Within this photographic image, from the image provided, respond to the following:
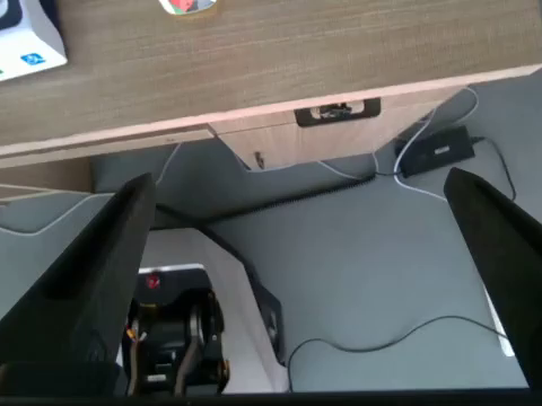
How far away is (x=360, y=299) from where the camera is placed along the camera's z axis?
3.600 ft

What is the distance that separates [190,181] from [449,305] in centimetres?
85.7

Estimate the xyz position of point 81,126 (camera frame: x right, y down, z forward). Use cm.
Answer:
(-19.5, -7.9, 37.7)

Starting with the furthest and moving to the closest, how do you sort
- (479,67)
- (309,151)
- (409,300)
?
(409,300) > (309,151) > (479,67)

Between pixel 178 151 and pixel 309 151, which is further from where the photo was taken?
pixel 178 151

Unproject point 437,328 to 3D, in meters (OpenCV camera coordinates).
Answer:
(0.489, 0.371, 1.085)

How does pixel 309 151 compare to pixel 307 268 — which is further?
pixel 307 268

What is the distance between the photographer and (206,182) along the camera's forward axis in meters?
1.119

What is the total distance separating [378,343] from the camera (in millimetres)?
1092

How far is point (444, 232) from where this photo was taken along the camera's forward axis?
109.3cm

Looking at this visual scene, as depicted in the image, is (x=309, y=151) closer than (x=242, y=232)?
Yes

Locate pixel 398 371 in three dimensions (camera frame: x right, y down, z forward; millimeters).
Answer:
(373, 497, 1084)

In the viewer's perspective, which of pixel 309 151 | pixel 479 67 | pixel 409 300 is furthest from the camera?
pixel 409 300

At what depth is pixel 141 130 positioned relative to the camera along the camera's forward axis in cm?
39.1

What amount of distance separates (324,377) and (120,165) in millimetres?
885

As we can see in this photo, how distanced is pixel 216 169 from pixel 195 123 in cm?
73.4

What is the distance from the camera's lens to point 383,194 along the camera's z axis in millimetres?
1104

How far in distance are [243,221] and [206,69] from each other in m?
0.770

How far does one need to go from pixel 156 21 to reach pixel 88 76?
9.0 cm

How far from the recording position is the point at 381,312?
109.4 cm

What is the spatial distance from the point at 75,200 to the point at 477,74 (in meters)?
1.112

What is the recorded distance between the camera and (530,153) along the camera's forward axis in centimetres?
111.2

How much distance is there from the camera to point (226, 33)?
37.2cm
